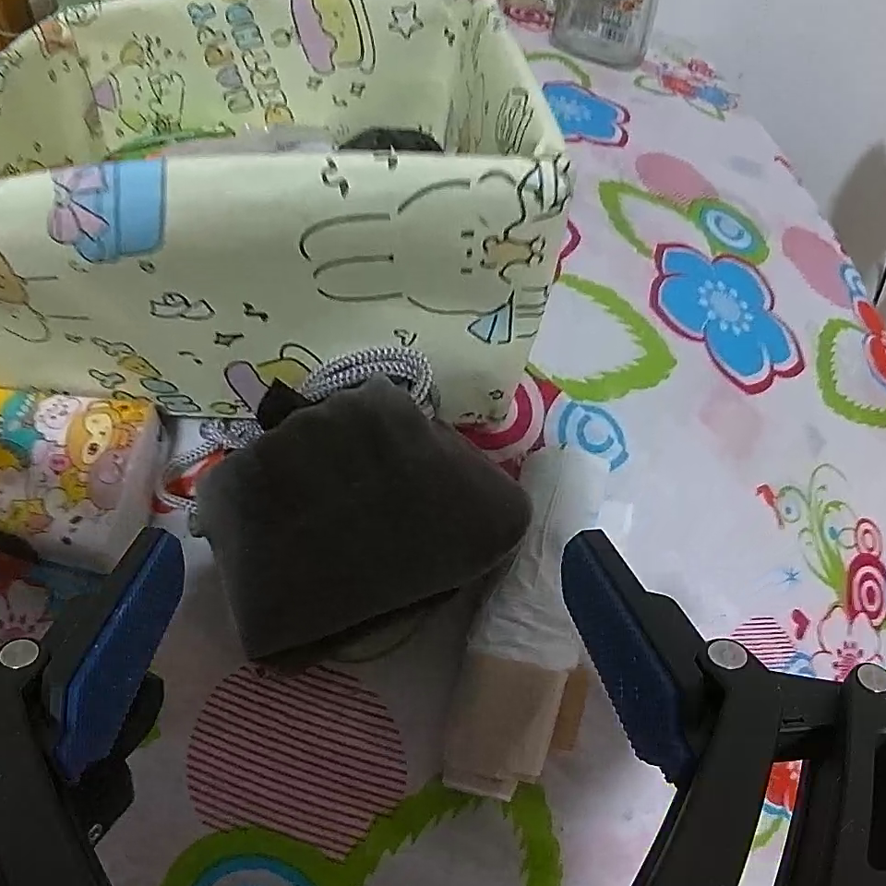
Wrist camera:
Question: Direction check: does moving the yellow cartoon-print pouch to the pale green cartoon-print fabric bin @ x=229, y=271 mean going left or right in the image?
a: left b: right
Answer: b

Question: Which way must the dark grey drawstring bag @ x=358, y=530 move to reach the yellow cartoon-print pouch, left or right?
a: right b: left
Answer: b

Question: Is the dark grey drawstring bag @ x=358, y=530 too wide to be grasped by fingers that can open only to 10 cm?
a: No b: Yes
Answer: a

